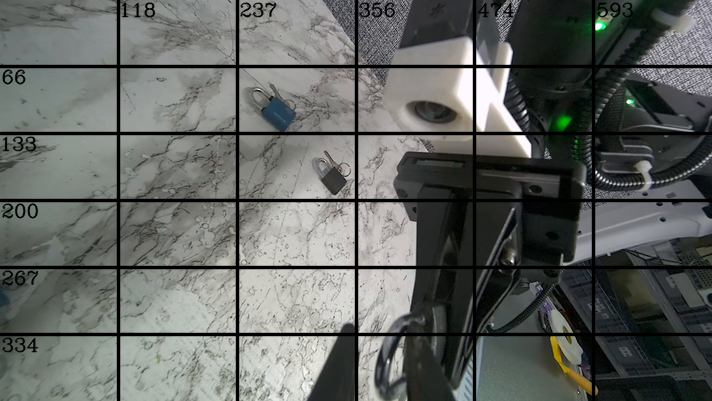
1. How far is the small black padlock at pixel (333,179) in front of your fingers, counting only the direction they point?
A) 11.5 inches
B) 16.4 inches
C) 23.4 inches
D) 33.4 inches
A
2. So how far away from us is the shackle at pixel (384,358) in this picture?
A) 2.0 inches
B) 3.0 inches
B
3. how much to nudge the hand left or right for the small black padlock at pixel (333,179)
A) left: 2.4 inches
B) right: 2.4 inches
A
